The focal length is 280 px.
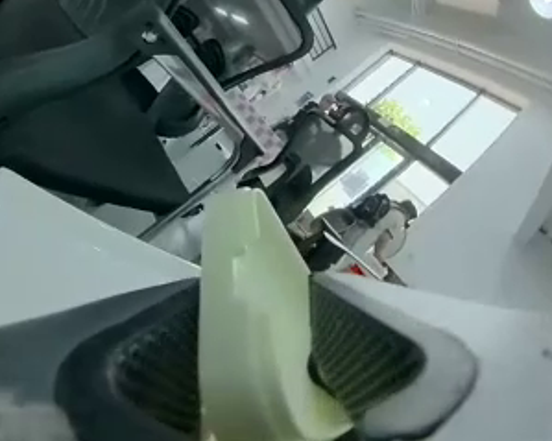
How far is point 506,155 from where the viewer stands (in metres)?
3.252

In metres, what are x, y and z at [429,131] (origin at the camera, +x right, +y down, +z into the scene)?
(2.656, -1.382, 4.306)

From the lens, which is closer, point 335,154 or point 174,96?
point 174,96

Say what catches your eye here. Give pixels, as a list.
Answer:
- dish (259, 320)

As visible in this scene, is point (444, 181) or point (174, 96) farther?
point (444, 181)

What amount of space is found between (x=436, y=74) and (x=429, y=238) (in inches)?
134.49

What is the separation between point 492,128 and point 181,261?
5.158m

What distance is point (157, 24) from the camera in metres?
0.176

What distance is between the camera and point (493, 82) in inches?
141.13

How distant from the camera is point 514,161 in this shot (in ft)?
10.408

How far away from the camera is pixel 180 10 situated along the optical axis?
2.066ft

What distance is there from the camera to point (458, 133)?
158.75 inches

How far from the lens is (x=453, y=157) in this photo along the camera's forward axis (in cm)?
396.6

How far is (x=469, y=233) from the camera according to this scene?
10.674ft

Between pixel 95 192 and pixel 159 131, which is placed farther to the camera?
pixel 159 131

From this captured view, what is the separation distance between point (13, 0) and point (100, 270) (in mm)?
454

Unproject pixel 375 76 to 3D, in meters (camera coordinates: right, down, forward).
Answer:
(2.202, -2.949, 5.218)

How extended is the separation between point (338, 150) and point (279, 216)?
427 mm
